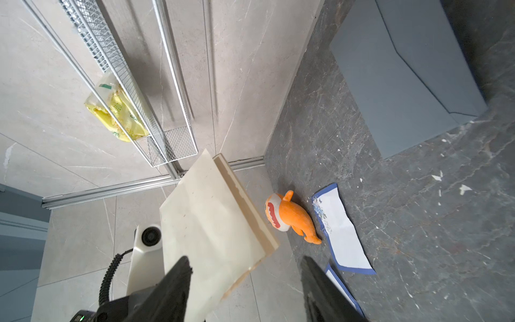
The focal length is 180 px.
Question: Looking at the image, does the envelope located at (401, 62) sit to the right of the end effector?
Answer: Yes.

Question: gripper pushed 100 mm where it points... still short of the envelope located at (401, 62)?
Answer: Yes.

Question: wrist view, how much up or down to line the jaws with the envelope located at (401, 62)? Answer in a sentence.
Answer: The gripper's vertical error to the envelope located at (401, 62), expressed in its own frame, is 91 mm up.

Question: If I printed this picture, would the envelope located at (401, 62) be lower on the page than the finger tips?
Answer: No.

